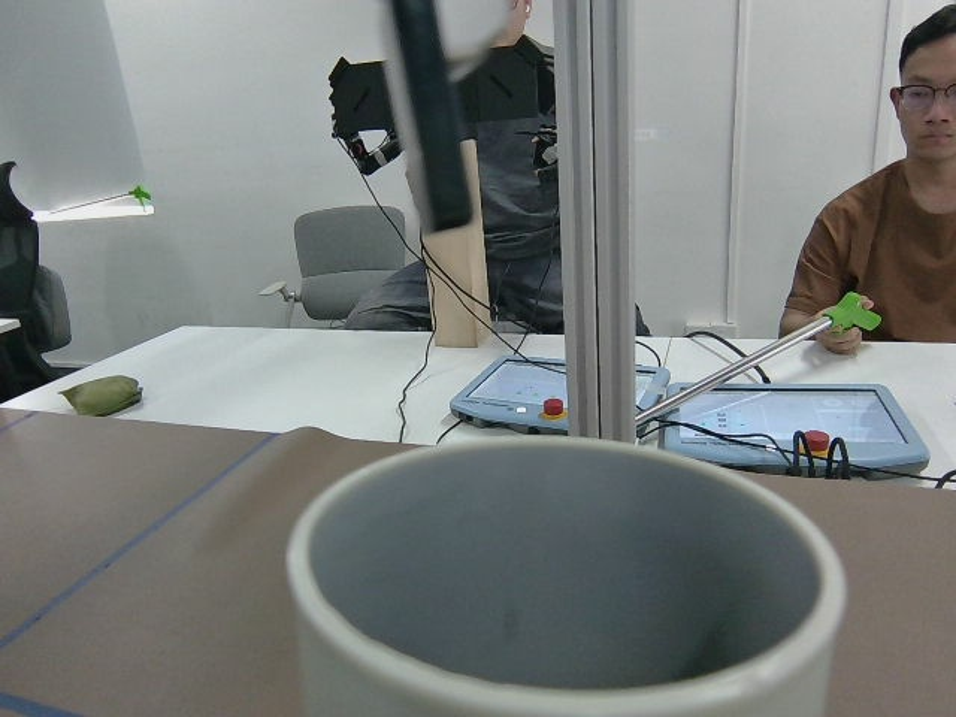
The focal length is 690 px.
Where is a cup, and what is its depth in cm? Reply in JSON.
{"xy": [556, 575], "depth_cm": 15.0}
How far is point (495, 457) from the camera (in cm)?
15.5
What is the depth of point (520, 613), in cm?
15.1
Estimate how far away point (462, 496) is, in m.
0.152
